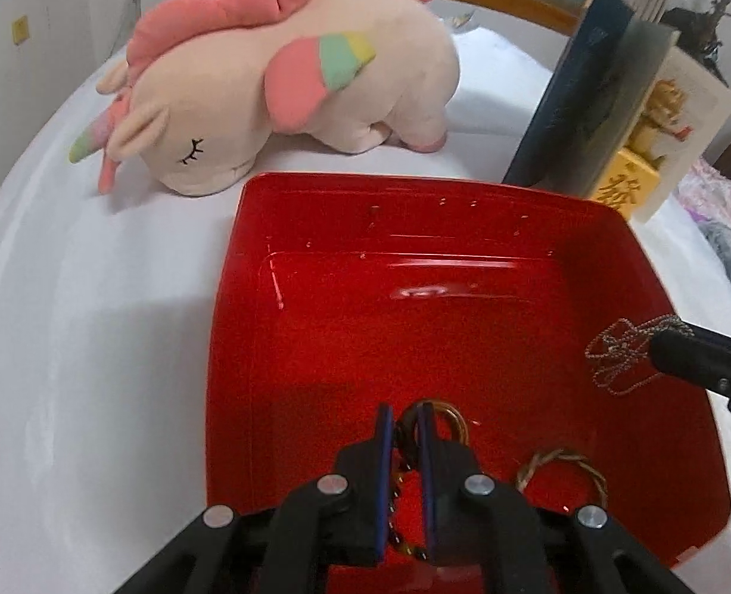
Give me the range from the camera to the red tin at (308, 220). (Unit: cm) The depth is 21.7 cm.
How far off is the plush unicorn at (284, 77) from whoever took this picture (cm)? It's about 19.2 cm away.
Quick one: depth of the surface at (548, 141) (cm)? That's 25.3 cm.
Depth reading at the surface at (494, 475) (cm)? About 17.1 cm from the camera.
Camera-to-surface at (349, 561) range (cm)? Somewhere near 6.3 cm.
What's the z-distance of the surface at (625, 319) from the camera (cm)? Somewhere near 20.3 cm.
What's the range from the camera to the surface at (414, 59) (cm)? 23.6 cm, roughly.
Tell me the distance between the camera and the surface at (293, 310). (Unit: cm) Somewhere near 21.9 cm.
